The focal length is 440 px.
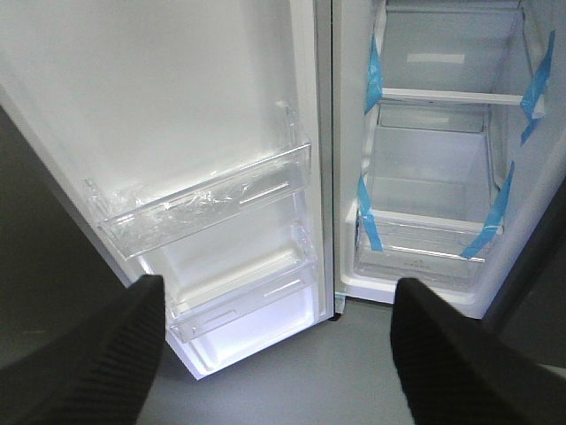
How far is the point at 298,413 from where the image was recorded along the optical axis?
106.9 centimetres

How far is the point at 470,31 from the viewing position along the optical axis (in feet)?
3.347

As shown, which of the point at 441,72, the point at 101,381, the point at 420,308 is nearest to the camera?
the point at 101,381

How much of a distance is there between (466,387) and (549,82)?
0.799m

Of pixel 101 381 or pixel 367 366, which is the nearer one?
pixel 101 381

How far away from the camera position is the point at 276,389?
1112 millimetres

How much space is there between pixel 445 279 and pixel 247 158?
2.251 feet

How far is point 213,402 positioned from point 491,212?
802mm

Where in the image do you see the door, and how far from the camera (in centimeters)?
(177,106), 51.9 centimeters

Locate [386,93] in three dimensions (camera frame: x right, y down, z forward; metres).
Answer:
(0.189, -0.192, 0.809)

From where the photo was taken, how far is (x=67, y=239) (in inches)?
54.22

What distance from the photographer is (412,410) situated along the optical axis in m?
0.106

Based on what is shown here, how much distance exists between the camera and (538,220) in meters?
0.783

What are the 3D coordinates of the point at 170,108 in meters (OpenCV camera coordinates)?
(-0.134, -0.105, 0.517)

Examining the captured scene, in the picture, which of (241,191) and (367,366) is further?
(367,366)

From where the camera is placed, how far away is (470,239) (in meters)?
0.930

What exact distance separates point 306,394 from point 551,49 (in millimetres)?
910

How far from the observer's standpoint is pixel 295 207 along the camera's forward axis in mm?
714
